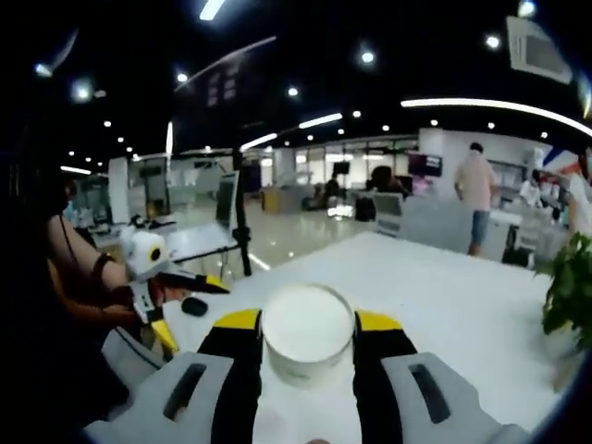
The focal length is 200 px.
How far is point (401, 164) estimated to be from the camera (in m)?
4.870

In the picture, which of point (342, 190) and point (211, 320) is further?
point (342, 190)

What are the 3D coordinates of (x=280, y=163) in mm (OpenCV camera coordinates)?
(-760, -1869, 5667)

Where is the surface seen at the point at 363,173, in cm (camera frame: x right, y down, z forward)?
(169.0, -152.4, 544.4)

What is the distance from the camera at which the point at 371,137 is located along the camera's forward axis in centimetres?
510.6

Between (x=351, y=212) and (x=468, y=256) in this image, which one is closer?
(x=468, y=256)

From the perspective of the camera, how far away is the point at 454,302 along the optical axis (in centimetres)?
46.7

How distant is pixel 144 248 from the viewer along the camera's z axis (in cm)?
21.7

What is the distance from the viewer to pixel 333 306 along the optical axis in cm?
10.8

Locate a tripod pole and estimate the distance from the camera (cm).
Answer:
[241,217], 79.9 cm

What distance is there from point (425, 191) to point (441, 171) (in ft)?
1.418

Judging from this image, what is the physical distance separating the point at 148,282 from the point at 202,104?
2.184 ft

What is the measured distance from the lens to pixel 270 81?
45.7 centimetres

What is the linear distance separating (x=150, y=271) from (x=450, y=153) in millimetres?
5379

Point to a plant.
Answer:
[566,291]

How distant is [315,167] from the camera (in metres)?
5.659

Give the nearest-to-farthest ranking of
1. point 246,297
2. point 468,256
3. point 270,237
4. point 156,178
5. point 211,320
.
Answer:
point 211,320 → point 246,297 → point 468,256 → point 270,237 → point 156,178

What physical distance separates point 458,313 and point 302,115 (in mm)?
5168

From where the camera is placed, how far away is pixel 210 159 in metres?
5.480
